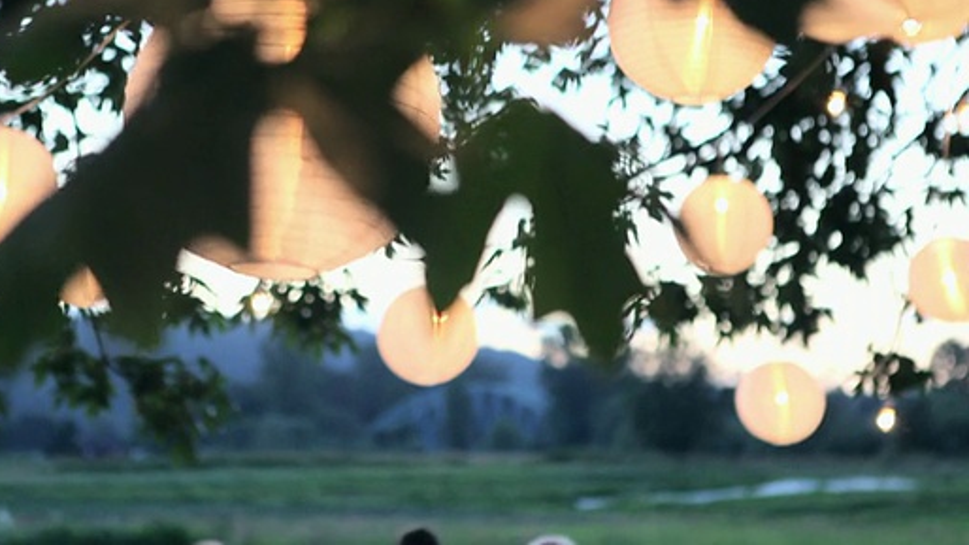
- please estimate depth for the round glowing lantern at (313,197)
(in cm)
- Roughly 275.8 cm.
